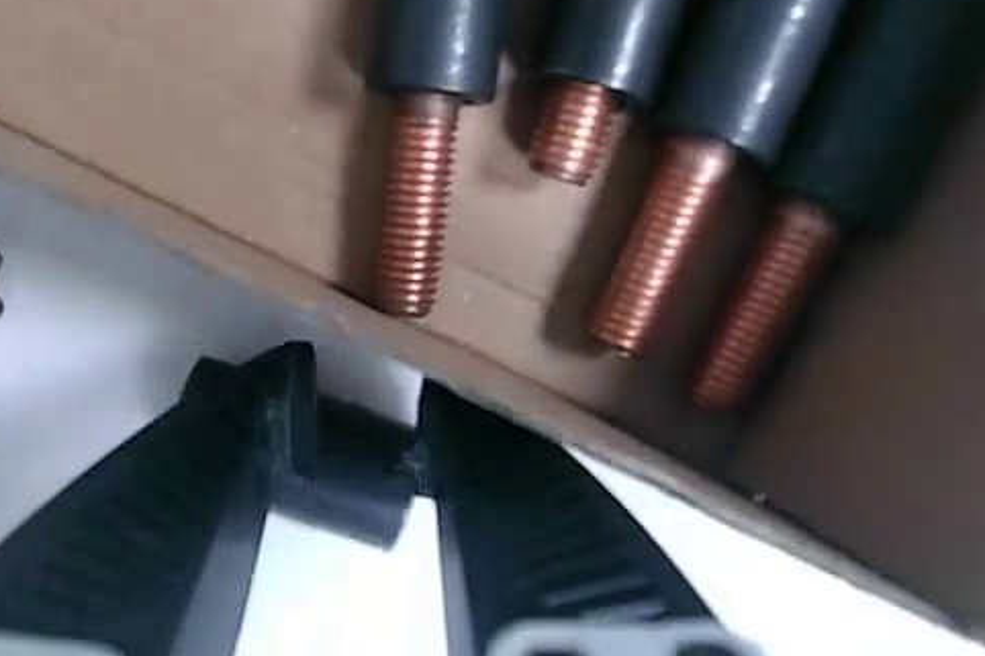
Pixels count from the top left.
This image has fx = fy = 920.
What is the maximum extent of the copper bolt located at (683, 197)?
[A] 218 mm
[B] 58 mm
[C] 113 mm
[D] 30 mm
[D]

